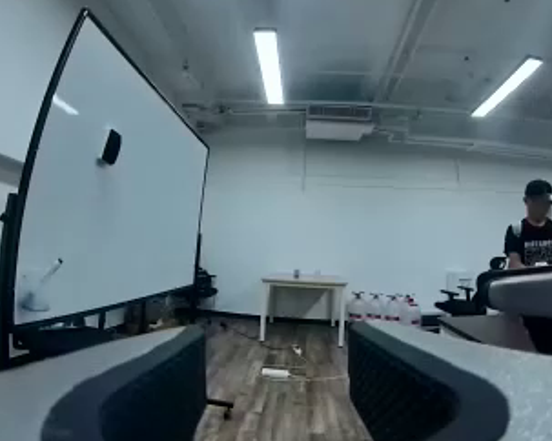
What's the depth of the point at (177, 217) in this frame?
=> Roughly 144.5 cm from the viewpoint.
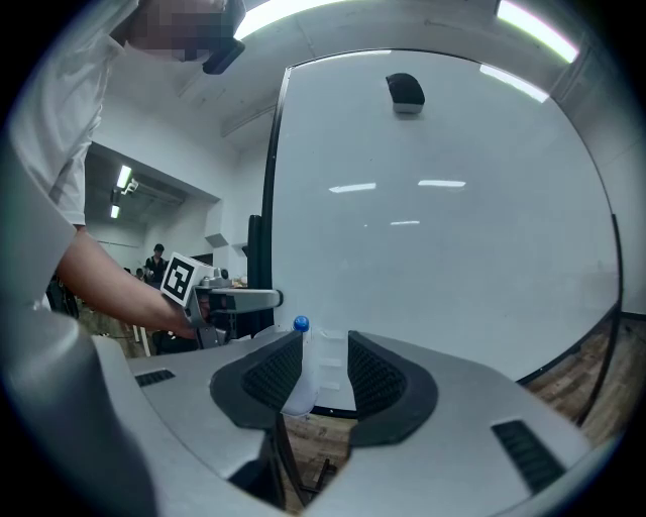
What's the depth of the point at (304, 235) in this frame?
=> Roughly 21.9 cm from the viewpoint.
